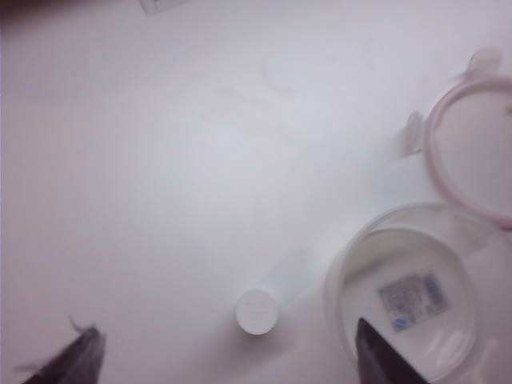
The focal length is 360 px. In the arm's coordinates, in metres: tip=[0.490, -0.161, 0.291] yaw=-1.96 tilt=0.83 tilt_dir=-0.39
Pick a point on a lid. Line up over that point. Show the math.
Lid: at (472, 153)
Going straight down, the gripper lands at: (247, 323)
Error right in the picture ≈ 0.215 m
Error up in the picture ≈ 0.163 m
Picture right, in the arm's axes = (cos(yaw), sin(yaw)) = (cos(-1.96), sin(-1.96)) = (-0.379, -0.925)
Picture up, in the arm's axes = (-sin(yaw), cos(yaw)) = (0.925, -0.379)
Move = error right * picture right + error up * picture up = 0.215 * (-0.379, -0.925) + 0.163 * (0.925, -0.379) = (0.069, -0.261) m
Target = tip + move = (0.490, -0.161) + (0.069, -0.261) = (0.559, -0.422) m
Length of the move = sqrt(0.069^2 + (-0.261)^2) = 0.270 m
Lined up to begin with (within 0.02 m)? 0.270 >= 0.02, so no
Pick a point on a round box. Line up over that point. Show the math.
Round box: at (408, 297)
Going straight down, the gripper lands at: (247, 323)
Error right in the picture ≈ 0.144 m
Error up in the picture ≈ 0.025 m
Picture right, in the arm's axes = (cos(yaw), sin(yaw)) = (cos(-1.96), sin(-1.96)) = (-0.379, -0.925)
Picture up, in the arm's axes = (-sin(yaw), cos(yaw)) = (0.925, -0.379)
Move = error right * picture right + error up * picture up = 0.144 * (-0.379, -0.925) + 0.025 * (0.925, -0.379) = (-0.031, -0.143) m
Target = tip + move = (0.490, -0.161) + (-0.031, -0.143) = (0.459, -0.304) m
Length of the move = sqrt((-0.031)^2 + (-0.143)^2) = 0.146 m
Lined up to begin with (within 0.02 m)? 0.146 >= 0.02, so no
